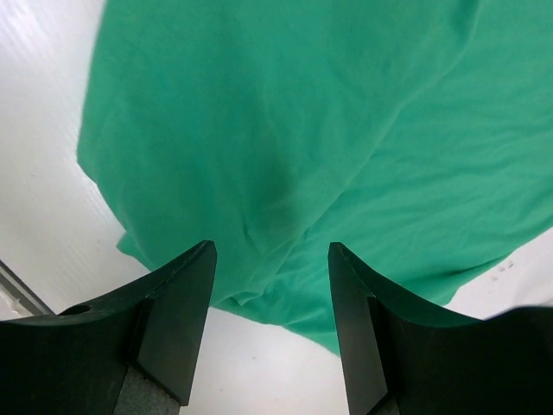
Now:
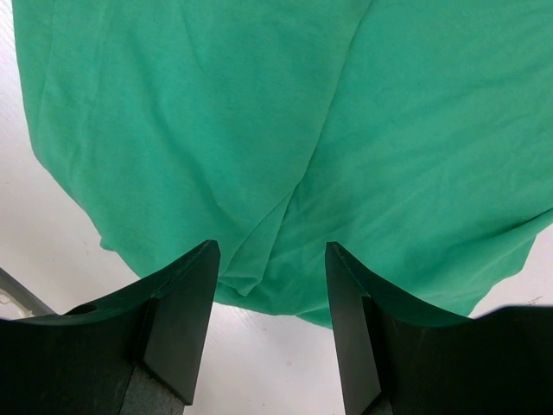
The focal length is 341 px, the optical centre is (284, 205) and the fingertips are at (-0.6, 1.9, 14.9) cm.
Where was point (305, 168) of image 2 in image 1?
[326, 211]
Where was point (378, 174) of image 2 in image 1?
[373, 221]
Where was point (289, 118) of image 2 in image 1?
[329, 173]
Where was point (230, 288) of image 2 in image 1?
[232, 299]
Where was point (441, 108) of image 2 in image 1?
[433, 180]
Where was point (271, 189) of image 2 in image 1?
[296, 225]
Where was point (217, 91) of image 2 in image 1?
[277, 139]
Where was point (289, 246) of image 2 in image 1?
[287, 267]
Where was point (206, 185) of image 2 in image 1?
[242, 214]
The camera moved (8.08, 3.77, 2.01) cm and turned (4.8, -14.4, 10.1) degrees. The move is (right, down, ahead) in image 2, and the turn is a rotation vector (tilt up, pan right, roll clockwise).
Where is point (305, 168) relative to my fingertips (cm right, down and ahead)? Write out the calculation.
Same point in image 1: (326, 211)
Lens distortion: small
Corrected for the turn = (326, 211) rotated by (-4.8, 14.4, -10.1) degrees = (421, 225)
Disparity in x = 421 - 305 = 116 px
Pixels from centre = 421 - 284 = 137 px
Depth = (focal length * move right - pixels from centre * move ahead) / disparity = (341 * 8.08 - 137 * 2.01) / 116 = (2755.28 - 275.37) / 116 = 2479.91 / 116 = 21.4 cm
Right of the camera = (x - centre x) * depth / focal length = (305 - 284) * 21.4 / 341 = 1.3 cm
Down from the camera = (y - centre y) * depth / focal length = (168 - 205) * 21.4 / 341 = -2.3 cm
From the fingertips = (right, down, depth) - fingertips = (1.3, -2.3, 21.4) - (-0.6, 1.9, 14.9) = (1.9, -4.2, 6.5) cm
Is that point where the fingertips would close? no
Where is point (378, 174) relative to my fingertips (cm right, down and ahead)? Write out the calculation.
Same point in image 1: (373, 221)
Lens distortion: small
Corrected for the turn = (373, 221) rotated by (-4.8, 14.4, -10.1) degrees = (478, 227)
Disparity in x = 478 - 378 = 100 px
Pixels from centre = 478 - 284 = 194 px
Depth = (focal length * move right - pixels from centre * move ahead) / disparity = (341 * 8.08 - 194 * 2.01) / 100 = (2755.28 - 389.94) / 100 = 2365.34 / 100 = 23.7 cm
Right of the camera = (x - centre x) * depth / focal length = (378 - 284) * 23.7 / 341 = 6.5 cm
Down from the camera = (y - centre y) * depth / focal length = (174 - 205) * 23.7 / 341 = -2.2 cm
From the fingertips = (right, down, depth) - fingertips = (6.5, -2.2, 23.7) - (-0.6, 1.9, 14.9) = (7.1, -4.1, 8.8) cm
Is that point where the fingertips would close? no
